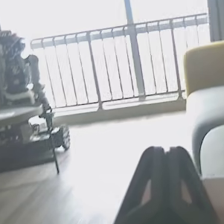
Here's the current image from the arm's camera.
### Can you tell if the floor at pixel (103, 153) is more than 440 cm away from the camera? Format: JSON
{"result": false}

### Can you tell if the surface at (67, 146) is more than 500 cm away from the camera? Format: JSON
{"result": false}

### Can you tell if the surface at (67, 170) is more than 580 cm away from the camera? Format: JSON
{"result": false}

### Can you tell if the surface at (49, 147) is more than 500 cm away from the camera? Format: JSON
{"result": false}

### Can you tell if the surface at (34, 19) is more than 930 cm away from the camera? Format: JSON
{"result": false}

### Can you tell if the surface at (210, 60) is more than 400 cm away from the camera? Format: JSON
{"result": false}

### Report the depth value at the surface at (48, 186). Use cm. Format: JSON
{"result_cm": 225}

